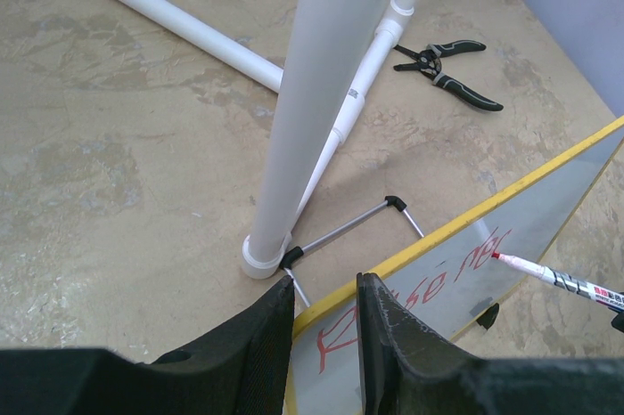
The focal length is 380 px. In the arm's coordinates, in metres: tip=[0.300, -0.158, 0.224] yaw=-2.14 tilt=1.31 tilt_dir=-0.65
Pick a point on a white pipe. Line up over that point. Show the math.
White pipe: pixel (316, 117)
Where the gripper would land: (327, 284)
Offset right in the image ≈ -0.014 m
Offset up in the image ≈ 0.056 m
Image right, in the arm's axes = (cos(yaw), sin(yaw)) = (cos(-2.14), sin(-2.14)) = (-0.539, -0.842)
Image up, in the arm's axes = (-sin(yaw), cos(yaw)) = (0.842, -0.539)
Move = offset right × image right + offset up × image up = -0.014 × (-0.539, -0.842) + 0.056 × (0.842, -0.539) = (0.055, -0.018) m
Goal = tip + move = (0.300, -0.158) + (0.055, -0.018) = (0.355, -0.176) m
Length of the move = √(0.055² + (-0.018)²) = 0.058 m
Lined up before the move (within 0.02 m)? 0.058 ≥ 0.02, so no
